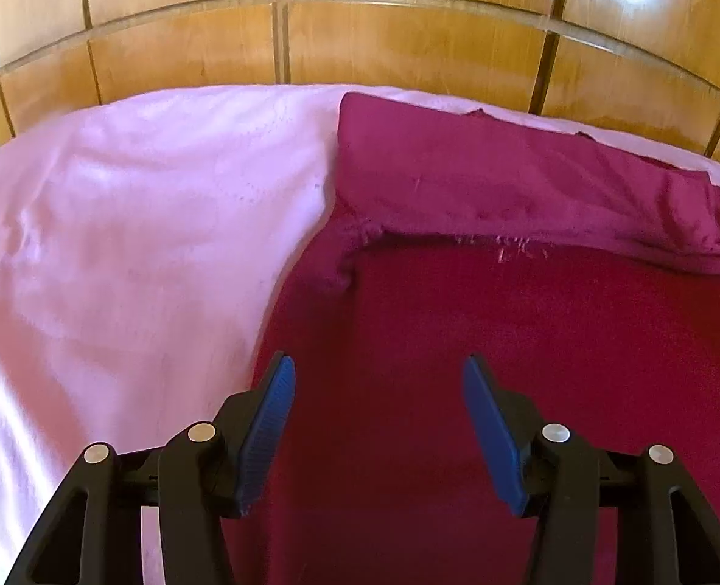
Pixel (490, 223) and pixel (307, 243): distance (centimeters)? 11.9
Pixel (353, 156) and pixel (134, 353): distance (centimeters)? 19.9
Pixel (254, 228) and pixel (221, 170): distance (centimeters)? 9.6
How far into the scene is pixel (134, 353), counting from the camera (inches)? 6.9
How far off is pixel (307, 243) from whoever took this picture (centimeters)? 24.1
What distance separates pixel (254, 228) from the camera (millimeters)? 252
